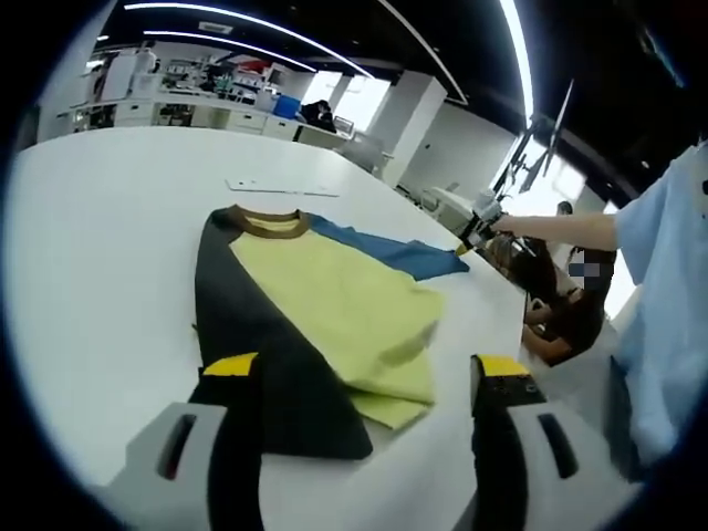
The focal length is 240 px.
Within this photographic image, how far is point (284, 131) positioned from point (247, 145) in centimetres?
180.9

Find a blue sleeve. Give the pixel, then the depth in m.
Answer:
(387, 252), 0.437 m

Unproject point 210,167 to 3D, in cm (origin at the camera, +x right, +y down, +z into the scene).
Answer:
(-34.8, -20.9, 41.2)

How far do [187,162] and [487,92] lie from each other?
483.0 cm

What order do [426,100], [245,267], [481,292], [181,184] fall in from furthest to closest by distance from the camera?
[426,100], [481,292], [181,184], [245,267]

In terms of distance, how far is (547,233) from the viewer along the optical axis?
447mm

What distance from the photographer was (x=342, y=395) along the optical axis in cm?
15.6

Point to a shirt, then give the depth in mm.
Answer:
[332,299], 268 mm

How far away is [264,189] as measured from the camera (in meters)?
0.434

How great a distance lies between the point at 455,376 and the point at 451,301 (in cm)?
17.9

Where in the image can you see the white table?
[100,220]

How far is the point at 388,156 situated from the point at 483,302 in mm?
3663

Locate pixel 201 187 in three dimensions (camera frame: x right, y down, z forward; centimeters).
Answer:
(-29.8, -13.3, 33.6)

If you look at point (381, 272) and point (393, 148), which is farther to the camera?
point (393, 148)

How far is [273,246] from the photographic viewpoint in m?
0.299

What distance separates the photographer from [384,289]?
0.334m

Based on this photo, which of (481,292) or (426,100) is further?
(426,100)

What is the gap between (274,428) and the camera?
11.8 centimetres

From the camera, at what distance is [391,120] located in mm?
3960

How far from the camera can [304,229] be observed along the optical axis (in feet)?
1.206
